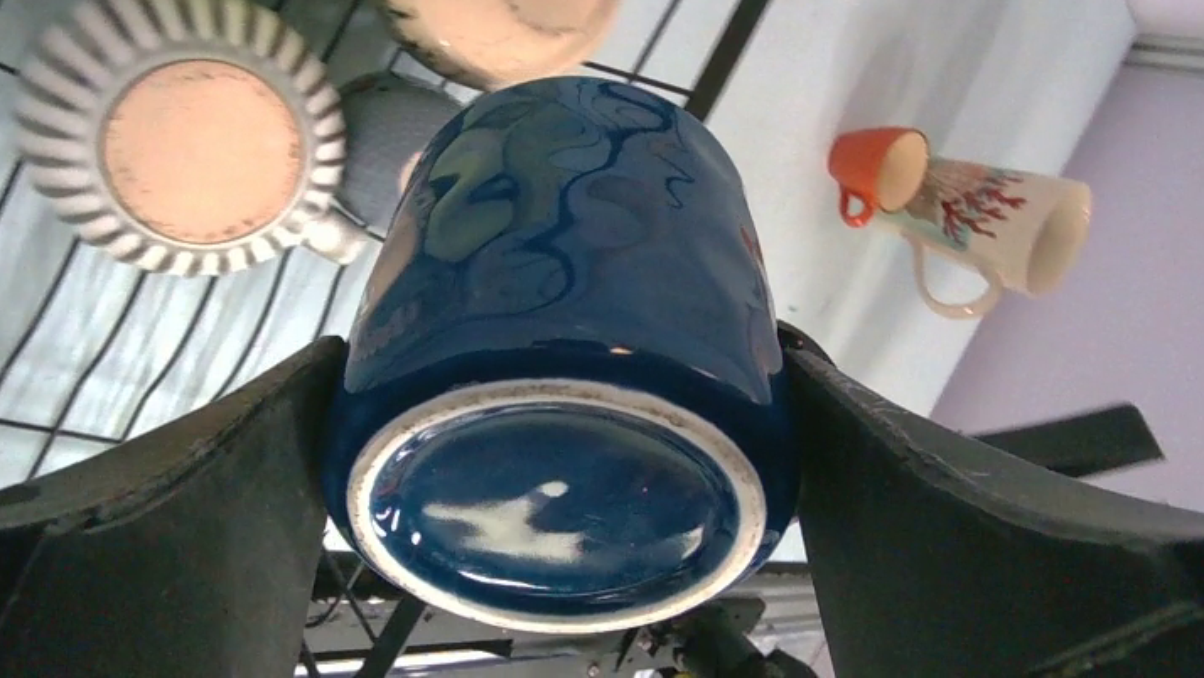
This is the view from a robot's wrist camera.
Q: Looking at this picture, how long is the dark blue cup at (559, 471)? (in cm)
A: 10.5
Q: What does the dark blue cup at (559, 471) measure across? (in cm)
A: 6.7
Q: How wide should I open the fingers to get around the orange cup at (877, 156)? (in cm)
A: 7.3
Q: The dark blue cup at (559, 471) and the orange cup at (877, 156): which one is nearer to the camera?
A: dark blue cup
